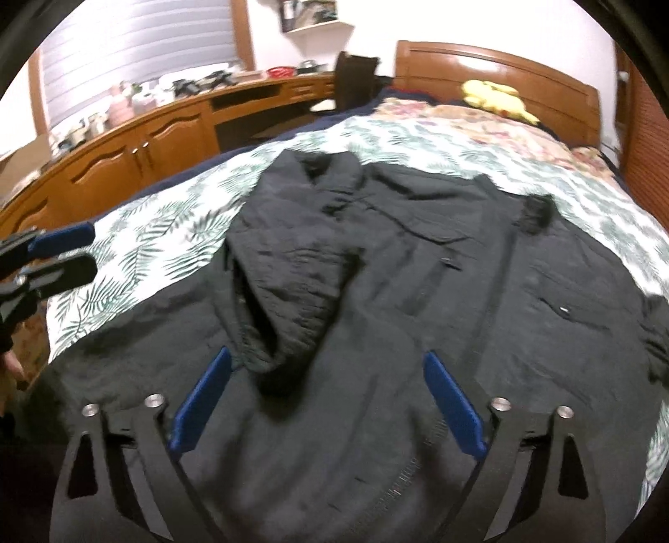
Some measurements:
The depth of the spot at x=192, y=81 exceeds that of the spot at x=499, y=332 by twenty-eight inches.
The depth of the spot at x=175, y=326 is eight inches.
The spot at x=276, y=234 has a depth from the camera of nine inches.
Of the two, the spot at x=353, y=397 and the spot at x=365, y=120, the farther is the spot at x=365, y=120.
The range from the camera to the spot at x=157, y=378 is six inches.
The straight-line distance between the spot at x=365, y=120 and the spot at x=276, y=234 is thirty-five inches.
